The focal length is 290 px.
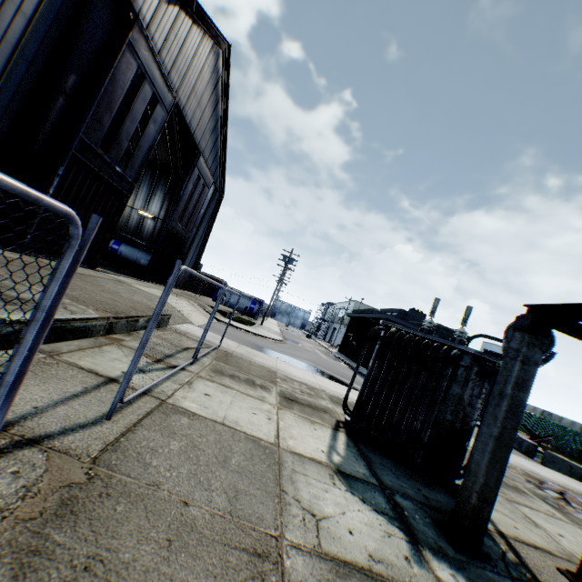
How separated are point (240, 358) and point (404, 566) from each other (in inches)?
318

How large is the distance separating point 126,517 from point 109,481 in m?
0.46

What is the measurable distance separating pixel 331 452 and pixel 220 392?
2.59m

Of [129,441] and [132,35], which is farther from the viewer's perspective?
[132,35]

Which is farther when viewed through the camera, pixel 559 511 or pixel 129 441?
pixel 559 511

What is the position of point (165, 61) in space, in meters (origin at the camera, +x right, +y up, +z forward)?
(-6.31, 11.51, 14.59)

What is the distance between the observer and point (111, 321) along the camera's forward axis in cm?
697

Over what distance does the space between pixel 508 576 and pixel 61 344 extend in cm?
787

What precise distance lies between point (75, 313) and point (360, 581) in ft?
21.0

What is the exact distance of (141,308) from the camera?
9.55 meters

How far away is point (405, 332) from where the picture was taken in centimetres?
744

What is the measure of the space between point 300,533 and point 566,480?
1696 centimetres

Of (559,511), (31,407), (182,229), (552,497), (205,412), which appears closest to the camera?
(31,407)

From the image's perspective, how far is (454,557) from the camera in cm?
377

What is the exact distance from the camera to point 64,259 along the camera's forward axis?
1923 mm

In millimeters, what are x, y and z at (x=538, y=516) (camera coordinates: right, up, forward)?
(5691, -5190, 6684)

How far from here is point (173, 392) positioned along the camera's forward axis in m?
5.33

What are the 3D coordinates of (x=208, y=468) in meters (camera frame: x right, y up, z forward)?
(-1.00, -2.16, 3.54)

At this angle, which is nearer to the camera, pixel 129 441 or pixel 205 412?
pixel 129 441

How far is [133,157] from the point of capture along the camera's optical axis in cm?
1490

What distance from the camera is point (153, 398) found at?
4.77 meters

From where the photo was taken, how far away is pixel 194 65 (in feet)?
55.9

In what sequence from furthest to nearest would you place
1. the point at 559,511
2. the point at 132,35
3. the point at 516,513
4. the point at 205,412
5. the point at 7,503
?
the point at 132,35 > the point at 559,511 > the point at 516,513 > the point at 205,412 > the point at 7,503
